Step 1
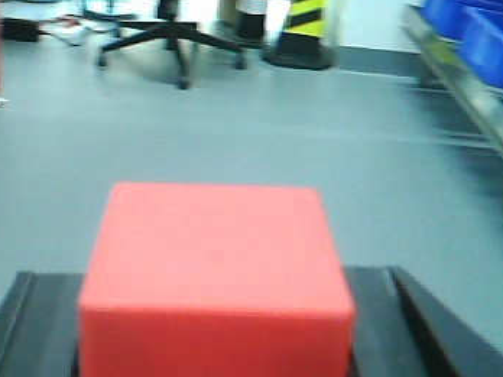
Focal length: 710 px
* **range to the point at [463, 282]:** 1.89 meters.
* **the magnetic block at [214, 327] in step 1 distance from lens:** 0.08 meters.
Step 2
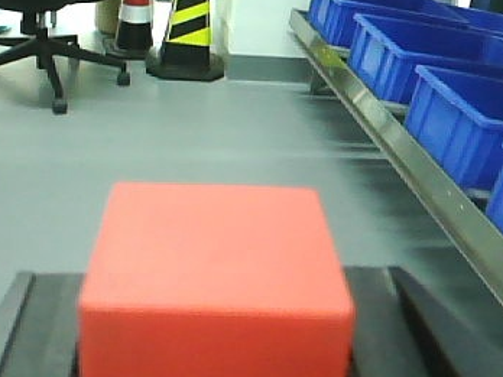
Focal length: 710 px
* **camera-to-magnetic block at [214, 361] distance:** 0.09 meters.
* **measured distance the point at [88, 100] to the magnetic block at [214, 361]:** 2.68 meters.
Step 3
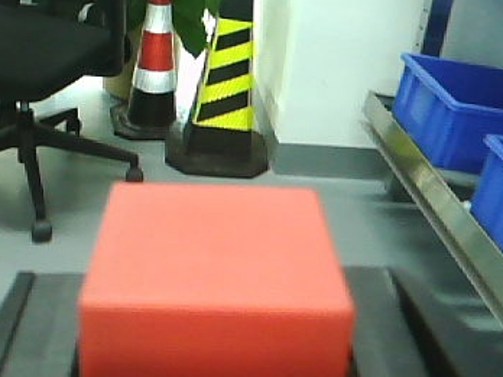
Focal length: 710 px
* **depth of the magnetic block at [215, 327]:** 0.08 meters.
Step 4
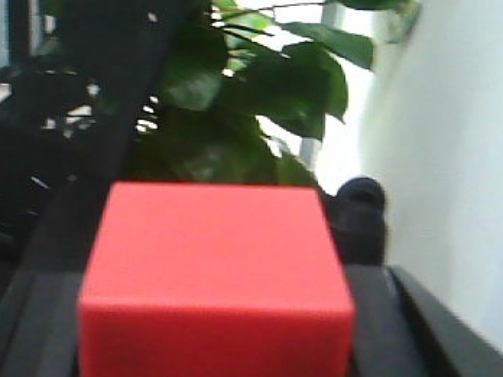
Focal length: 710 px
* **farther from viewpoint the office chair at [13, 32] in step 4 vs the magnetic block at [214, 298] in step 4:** The office chair.
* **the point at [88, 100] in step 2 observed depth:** 2.67 meters.
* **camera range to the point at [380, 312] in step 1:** 0.10 meters.
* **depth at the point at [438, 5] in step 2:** 2.65 meters.
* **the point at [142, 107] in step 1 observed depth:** 2.62 meters.
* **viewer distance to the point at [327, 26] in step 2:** 2.44 meters.
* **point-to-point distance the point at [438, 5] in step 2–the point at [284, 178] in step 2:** 0.94 meters.
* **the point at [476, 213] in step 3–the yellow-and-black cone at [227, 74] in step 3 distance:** 0.92 meters.
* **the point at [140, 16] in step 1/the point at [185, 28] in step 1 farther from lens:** The point at [140, 16] in step 1.
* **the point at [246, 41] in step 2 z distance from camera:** 2.95 meters.
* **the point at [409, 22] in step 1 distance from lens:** 2.84 meters.
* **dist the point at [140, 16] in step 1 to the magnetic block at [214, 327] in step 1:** 3.64 meters.
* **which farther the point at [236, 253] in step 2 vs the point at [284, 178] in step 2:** The point at [284, 178] in step 2.
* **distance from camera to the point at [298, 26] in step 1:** 3.17 meters.
